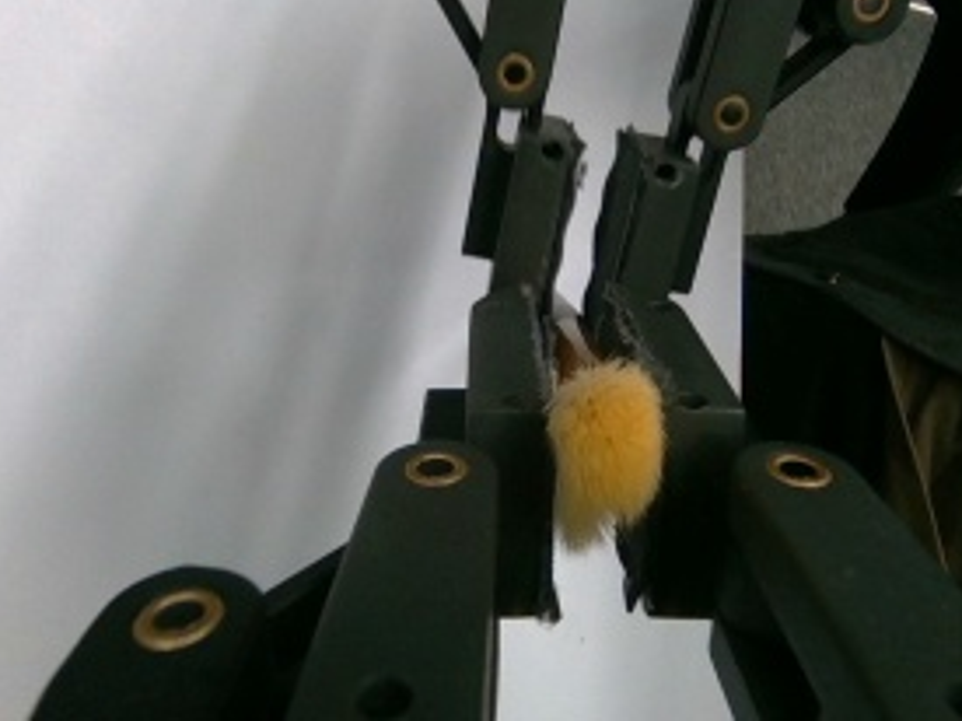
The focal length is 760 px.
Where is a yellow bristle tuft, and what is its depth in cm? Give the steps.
Location: (606, 446)
Endpoints: (598, 367), (616, 520)
Span in the image = √((616 - 598)² + (520 - 367)²) = 154 px
Actual span ≈ 1.5 cm
Depth = focal length × actual span / span in the image = 760 × 1.5 / 154 = 7.4 cm
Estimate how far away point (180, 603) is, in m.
0.059
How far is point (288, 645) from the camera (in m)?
0.063
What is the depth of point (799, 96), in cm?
113.5
